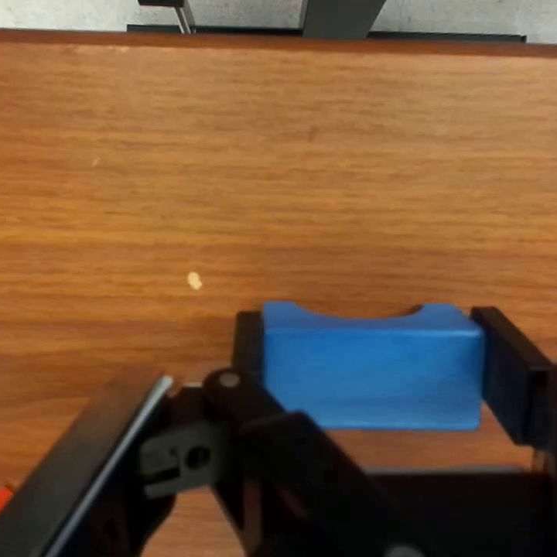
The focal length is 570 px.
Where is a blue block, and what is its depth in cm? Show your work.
Pixel: (374, 379)
Opposite edges: (372, 429), (373, 319)
Size in pixels = √((373 - 372)² + (429 - 319)²) = 110 px
Real size ≈ 3.1 cm
Depth = focal length × real size / size in pixels = 570 × 3.1 / 110 = 16.1 cm
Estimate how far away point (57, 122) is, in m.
0.174
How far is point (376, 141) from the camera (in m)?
0.173
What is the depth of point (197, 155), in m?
0.175
